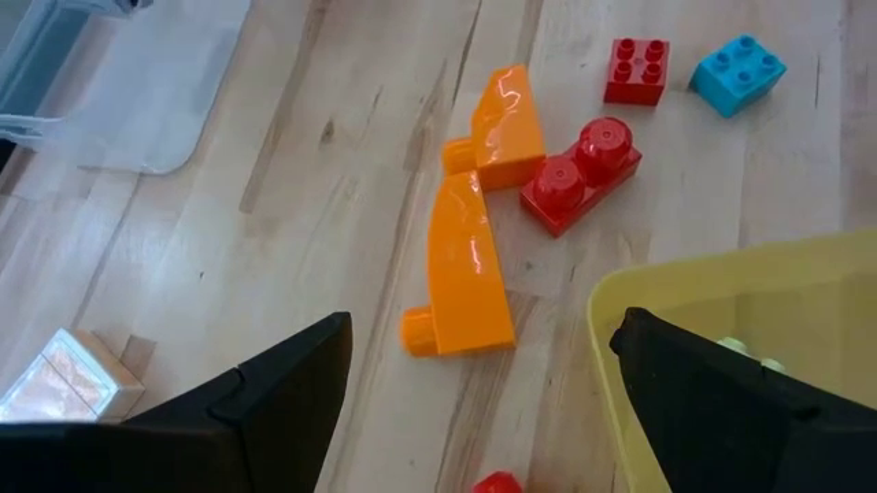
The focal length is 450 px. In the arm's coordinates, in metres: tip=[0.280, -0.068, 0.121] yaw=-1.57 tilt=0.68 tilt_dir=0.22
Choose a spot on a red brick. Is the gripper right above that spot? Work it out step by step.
Red brick: at (583, 173)
Going straight down, the gripper lands at: (507, 364)
Error right in the picture ≈ 0.046 m
Error up in the picture ≈ 0.094 m
Picture right, in the arm's axes = (cos(yaw), sin(yaw)) = (cos(-1.57), sin(-1.57)) = (0.001, -1.000)
Picture up, in the arm's axes = (-sin(yaw), cos(yaw)) = (1.000, 0.001)
Move = error right × picture right + error up × picture up = 0.046 × (0.001, -1.000) + 0.094 × (1.000, 0.001) = (0.094, -0.046) m
New position = tip + move = (0.280, -0.068) + (0.094, -0.046) = (0.374, -0.114) m
Distance to move = √(0.094² + (-0.046)²) = 0.105 m
Lined up (within 0.02 m)? 0.105 ≥ 0.02, so no
